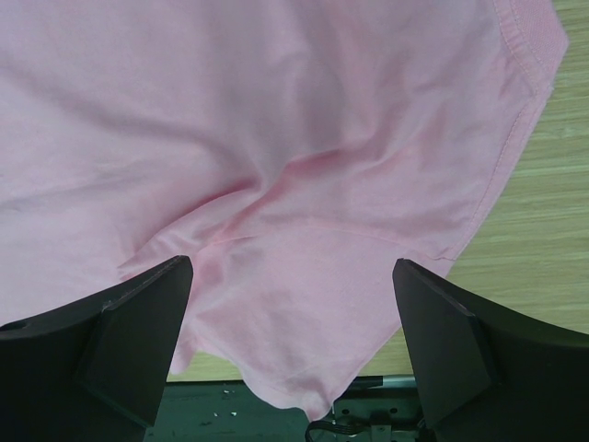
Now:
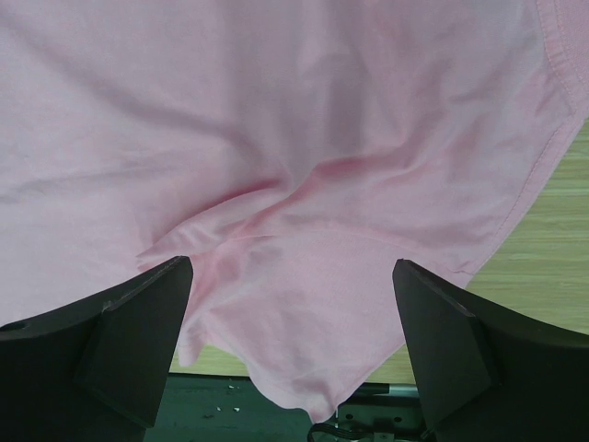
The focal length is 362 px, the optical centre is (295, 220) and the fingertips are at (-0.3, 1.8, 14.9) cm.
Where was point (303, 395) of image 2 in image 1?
[297, 394]
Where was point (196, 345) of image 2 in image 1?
[187, 352]
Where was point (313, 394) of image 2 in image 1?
[307, 392]
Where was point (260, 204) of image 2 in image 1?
[237, 206]
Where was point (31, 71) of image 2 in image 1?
out of view
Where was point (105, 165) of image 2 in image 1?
[81, 179]
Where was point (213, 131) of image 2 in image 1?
[185, 136]
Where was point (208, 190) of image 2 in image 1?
[184, 195]
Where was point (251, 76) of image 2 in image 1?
[217, 80]
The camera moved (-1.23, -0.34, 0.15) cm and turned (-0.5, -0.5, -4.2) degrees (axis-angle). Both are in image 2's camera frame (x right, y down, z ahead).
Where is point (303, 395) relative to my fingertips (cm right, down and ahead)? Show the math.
Match in image 1: (297, 394)
Lens distortion: small
Corrected for the turn = (297, 394) rotated by (0.5, 0.5, 4.2) degrees = (288, 390)
Parallax in x = 288 - 303 = -15 px
Pixels from centre = 288 - 295 = -7 px
Depth = (focal length * move right - pixels from centre * move ahead) / parallax = (362 * (-1.23) - (-7) * 0.15) / (-15) = (-445.26 - (-1.05)) / (-15) = -444.21 / (-15) = 29.6 cm
Right of the camera = (x - centre x) * depth / focal length = (303 - 295) * 29.6 / 362 = 0.7 cm
Down from the camera = (y - centre y) * depth / focal length = (395 - 220) * 29.6 / 362 = 14.3 cm
Offset = (right, down, depth) - fingertips = (0.7, 14.3, 29.6) - (-0.3, 1.8, 14.9) = (1.0, 12.5, 14.7) cm
Between the fingers? no
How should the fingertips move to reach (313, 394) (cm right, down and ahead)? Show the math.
Match in image 1: (307, 392)
Lens distortion: small
Corrected for the turn = (307, 392) rotated by (0.5, 0.5, 4.2) degrees = (298, 389)
Parallax in x = 298 - 313 = -15 px
Pixels from centre = 298 - 295 = 3 px
Depth = (focal length * move right - pixels from centre * move ahead) / parallax = (362 * (-1.23) - 3 * 0.15) / (-15) = (-445.26 - 0.45) / (-15) = -445.71 / (-15) = 29.7 cm
Right of the camera = (x - centre x) * depth / focal length = (313 - 295) * 29.7 / 362 = 1.5 cm
Down from the camera = (y - centre y) * depth / focal length = (394 - 220) * 29.7 / 362 = 14.3 cm
Offset = (right, down, depth) - fingertips = (1.5, 14.3, 29.7) - (-0.3, 1.8, 14.9) = (1.8, 12.5, 14.8) cm
Between the fingers? no
